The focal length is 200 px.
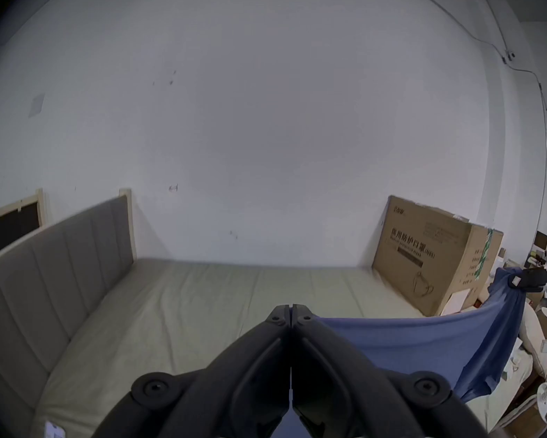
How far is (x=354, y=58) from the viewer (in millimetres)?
845

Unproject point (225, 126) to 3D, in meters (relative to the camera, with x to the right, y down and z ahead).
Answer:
(-0.240, -0.454, 0.897)

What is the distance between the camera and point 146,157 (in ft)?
2.882

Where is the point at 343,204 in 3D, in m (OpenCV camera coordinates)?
(0.399, -0.086, 1.086)

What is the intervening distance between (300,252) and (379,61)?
1302mm

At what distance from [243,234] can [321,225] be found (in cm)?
44.0

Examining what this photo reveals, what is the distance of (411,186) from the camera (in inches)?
43.58

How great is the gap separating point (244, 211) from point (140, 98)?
0.860 m

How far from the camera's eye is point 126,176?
0.883m

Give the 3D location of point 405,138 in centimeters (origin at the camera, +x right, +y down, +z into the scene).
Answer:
(82.7, -52.6, 101.2)

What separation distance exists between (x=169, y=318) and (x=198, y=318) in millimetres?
110

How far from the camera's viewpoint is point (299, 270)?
3.614ft

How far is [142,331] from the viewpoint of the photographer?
0.513 m

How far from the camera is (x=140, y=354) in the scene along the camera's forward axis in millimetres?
421

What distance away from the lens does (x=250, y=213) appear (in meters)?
1.034

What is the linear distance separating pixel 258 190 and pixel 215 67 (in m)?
0.696

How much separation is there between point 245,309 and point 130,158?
3.128ft

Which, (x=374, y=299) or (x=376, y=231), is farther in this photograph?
(x=376, y=231)

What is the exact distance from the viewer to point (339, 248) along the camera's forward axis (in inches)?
45.82

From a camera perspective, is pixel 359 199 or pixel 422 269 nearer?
pixel 422 269

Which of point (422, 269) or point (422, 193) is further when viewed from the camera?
point (422, 193)
